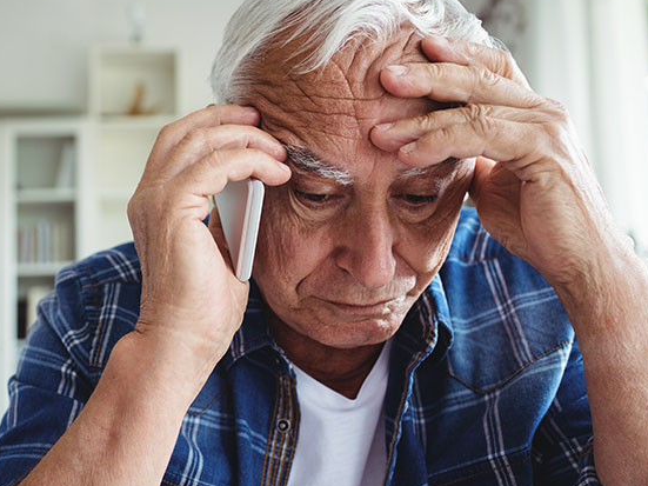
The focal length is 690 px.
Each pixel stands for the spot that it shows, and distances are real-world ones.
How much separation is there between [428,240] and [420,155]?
0.56 ft

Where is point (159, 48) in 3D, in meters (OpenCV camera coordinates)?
(-1.03, -1.21, 4.32)

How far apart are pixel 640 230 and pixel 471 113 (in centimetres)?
226

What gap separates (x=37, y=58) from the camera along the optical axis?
461 cm

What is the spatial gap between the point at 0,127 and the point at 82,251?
3.04 ft

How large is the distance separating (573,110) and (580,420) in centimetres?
218

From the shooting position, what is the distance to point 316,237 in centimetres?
94

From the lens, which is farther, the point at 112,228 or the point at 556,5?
the point at 112,228

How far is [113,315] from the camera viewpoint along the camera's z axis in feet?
3.54

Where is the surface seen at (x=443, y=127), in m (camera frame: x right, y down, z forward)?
(0.15, -0.14, 0.85)

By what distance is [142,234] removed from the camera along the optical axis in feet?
3.07

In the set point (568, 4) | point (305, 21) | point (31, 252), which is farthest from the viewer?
point (31, 252)

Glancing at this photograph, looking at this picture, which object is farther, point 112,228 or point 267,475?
point 112,228

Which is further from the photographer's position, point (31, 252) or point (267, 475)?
point (31, 252)

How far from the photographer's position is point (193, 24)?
473cm

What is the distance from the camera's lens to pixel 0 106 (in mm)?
4402

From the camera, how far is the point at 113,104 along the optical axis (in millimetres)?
4513

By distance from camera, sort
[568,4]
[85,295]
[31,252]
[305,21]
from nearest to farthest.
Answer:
[305,21], [85,295], [568,4], [31,252]

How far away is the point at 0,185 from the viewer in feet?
13.8

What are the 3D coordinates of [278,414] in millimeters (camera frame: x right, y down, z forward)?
(-71, 264, 1059)

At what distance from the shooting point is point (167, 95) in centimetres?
453

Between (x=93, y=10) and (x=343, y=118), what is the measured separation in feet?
14.3

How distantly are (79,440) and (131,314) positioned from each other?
0.29m
